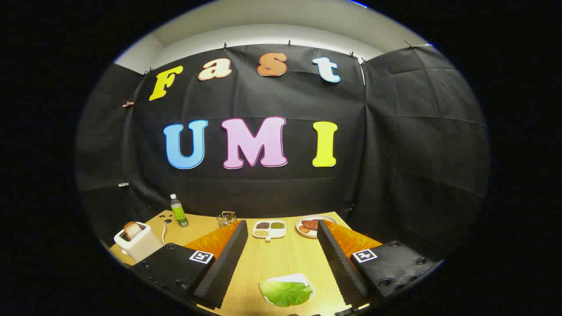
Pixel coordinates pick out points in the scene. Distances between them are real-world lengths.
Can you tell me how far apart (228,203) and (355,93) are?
1184mm

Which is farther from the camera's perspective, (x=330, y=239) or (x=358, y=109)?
(x=358, y=109)

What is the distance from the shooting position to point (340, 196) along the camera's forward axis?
0.89 metres

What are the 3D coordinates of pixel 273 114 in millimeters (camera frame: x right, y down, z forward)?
(-63, -307, 736)

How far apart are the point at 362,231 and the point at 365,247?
1.12 metres

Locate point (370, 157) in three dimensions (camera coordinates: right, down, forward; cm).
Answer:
(57.4, -5.0, 85.5)

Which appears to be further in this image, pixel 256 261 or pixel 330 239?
pixel 256 261

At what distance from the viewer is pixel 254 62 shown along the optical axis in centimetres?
65.9

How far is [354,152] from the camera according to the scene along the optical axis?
0.87 m

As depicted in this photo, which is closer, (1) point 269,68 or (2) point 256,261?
(2) point 256,261

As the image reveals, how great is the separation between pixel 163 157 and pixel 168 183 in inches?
7.66

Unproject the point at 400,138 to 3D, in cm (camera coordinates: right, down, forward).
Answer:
(71.8, -17.8, 67.2)

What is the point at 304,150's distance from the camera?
0.79m

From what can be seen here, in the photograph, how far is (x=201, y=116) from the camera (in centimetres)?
68.3

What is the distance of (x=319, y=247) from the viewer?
1.527 ft

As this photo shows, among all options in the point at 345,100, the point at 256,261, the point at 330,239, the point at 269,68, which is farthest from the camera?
the point at 345,100

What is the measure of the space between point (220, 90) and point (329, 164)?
2.715 feet

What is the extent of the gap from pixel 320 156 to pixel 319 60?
75.7 cm

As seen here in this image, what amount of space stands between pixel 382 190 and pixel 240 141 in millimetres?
966

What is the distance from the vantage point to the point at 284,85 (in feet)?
2.36

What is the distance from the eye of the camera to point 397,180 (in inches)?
27.72

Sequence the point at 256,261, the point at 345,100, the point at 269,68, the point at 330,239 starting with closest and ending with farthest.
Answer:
the point at 330,239
the point at 256,261
the point at 269,68
the point at 345,100

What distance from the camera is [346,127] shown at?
0.83 meters
